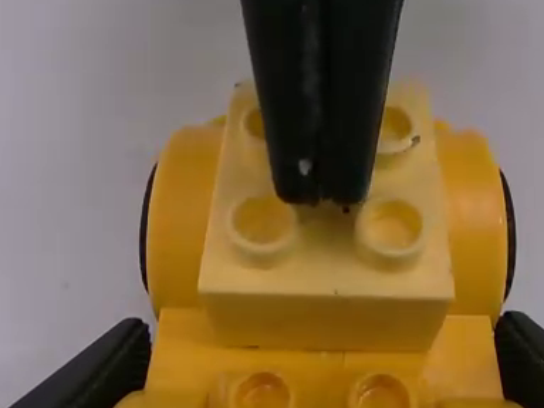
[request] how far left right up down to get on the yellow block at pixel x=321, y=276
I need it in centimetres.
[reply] 0.0 centimeters to the left; 2.6 centimeters up
